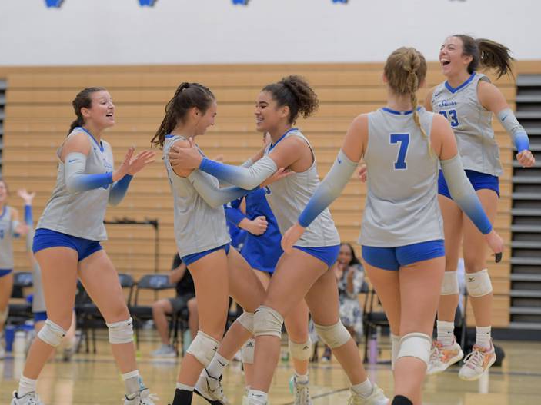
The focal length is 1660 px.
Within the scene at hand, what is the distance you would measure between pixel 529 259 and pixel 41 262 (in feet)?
49.2

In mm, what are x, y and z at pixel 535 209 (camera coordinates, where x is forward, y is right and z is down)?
(23735, 3786, 99)

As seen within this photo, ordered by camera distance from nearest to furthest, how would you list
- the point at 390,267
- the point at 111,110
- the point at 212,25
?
1. the point at 390,267
2. the point at 111,110
3. the point at 212,25

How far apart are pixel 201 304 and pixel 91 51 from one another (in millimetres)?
17432

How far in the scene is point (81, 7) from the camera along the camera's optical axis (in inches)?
1002

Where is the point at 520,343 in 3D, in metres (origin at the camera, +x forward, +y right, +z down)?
(22.65, 3.40, 1.92)

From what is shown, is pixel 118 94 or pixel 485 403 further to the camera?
pixel 118 94

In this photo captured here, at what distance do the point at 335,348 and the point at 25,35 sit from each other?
17.2m

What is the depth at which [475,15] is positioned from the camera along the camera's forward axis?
77.4 feet

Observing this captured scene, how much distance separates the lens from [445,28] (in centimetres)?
2368

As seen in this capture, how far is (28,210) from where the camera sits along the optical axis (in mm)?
17269

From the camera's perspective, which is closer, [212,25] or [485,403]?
[485,403]

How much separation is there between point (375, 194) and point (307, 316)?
2.33 m

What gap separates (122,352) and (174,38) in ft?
53.0

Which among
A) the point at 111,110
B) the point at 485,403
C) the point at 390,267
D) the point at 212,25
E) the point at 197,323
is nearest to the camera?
the point at 390,267

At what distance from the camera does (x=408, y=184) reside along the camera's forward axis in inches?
295

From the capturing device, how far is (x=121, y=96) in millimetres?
25473

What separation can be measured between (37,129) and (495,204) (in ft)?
55.5

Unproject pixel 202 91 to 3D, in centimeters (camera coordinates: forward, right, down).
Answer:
(884, -36, -59)

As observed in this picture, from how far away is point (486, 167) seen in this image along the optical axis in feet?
31.6

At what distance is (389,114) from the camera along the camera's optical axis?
7522 millimetres

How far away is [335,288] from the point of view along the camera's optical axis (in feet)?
30.5

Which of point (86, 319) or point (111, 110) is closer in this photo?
point (111, 110)
